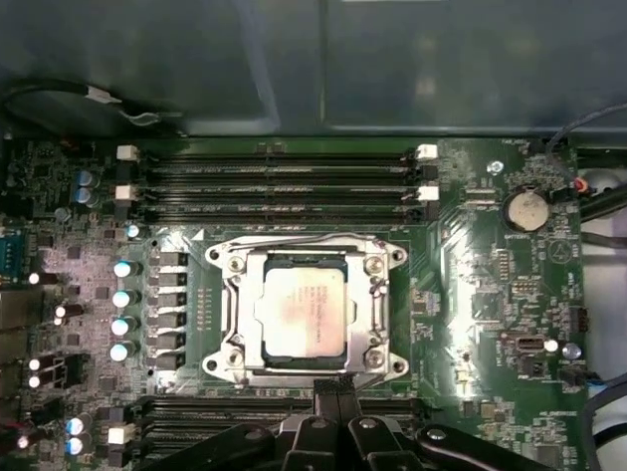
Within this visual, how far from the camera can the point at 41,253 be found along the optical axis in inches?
8.05

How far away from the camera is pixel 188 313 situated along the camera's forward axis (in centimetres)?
20.1

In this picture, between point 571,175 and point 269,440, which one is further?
point 571,175

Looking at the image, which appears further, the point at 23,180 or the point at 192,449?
the point at 23,180

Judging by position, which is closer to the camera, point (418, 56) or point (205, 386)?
point (418, 56)

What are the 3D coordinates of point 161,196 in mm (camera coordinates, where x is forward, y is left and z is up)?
(203, 78, 20)

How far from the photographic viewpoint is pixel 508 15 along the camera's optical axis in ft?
0.382

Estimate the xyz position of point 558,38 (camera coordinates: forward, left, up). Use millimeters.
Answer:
(128, -80, 64)

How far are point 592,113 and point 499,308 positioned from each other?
0.325 ft

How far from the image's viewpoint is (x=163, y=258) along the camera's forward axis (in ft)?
0.647

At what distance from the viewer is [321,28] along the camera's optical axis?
12.3cm

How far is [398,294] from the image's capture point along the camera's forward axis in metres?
0.201

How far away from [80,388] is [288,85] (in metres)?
0.180

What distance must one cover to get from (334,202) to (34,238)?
0.159 metres

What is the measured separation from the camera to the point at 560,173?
0.206 metres

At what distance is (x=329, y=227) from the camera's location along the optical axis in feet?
0.669

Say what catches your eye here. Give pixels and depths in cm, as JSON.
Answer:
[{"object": "coin battery", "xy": [523, 208], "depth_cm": 19.9}, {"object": "cpu cover", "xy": [374, 315], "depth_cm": 19.4}, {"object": "thin lever rod", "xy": [304, 241], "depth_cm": 20.1}]

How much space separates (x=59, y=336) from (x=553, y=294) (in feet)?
0.837
